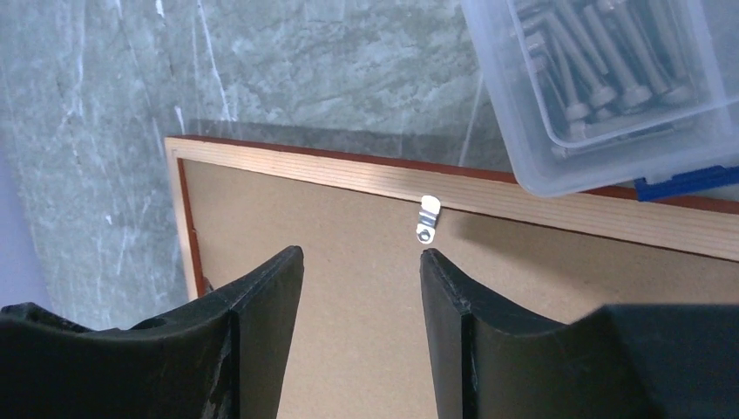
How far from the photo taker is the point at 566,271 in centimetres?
14.3

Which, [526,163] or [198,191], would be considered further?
[198,191]

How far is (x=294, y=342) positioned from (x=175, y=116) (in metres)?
0.19

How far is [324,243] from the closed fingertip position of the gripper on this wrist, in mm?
66

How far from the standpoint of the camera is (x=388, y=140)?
0.19 m

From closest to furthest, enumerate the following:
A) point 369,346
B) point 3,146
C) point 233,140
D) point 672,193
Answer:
point 672,193 < point 369,346 < point 233,140 < point 3,146

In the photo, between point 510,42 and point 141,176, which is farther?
point 141,176

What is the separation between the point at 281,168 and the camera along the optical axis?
0.686 ft

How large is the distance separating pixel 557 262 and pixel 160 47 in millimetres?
298

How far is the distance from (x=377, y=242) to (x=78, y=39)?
0.36 meters

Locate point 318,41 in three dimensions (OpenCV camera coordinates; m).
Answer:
(-0.030, -0.087, 0.197)

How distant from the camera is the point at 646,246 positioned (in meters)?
0.13

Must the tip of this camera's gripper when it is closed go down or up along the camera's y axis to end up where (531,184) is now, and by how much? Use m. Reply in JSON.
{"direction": "up", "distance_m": 0.026}

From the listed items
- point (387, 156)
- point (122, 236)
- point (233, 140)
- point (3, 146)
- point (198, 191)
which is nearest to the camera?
point (387, 156)

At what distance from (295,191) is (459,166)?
0.09 metres

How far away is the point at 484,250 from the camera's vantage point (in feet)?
0.53

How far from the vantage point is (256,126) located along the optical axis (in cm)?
23.9

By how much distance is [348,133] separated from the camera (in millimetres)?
201

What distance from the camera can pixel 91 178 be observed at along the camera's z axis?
0.41m

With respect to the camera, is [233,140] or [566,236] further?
[233,140]

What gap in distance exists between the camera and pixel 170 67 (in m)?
0.28

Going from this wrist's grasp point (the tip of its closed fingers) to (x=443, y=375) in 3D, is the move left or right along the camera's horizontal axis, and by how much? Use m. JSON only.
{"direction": "right", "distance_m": 0.023}

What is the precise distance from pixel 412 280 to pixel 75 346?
6.07 inches

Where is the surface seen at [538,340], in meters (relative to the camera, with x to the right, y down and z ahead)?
(0.019, 0.015, 0.043)

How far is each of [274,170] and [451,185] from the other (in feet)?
0.34

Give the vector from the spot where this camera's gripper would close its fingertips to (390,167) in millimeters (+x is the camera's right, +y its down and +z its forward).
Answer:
(12, -37, 20)

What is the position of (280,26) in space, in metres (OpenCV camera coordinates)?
(-0.053, -0.100, 0.208)
